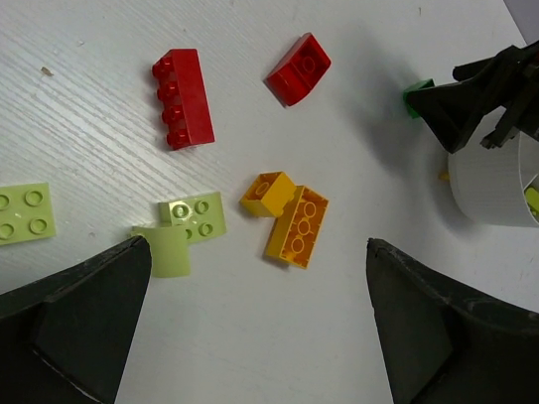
Question: closer one? the long red brick / the lime plate
Tell me briefly.
Answer: The lime plate is nearer.

Question: How long is the long red brick physically (mm)? Roughly is fine. Tell me briefly.
Answer: I make the long red brick about 63 mm.

Question: Depth to the round white dish, please. Measure in mm. Roughly is fine. Tell me briefly.
Answer: 423 mm, roughly.

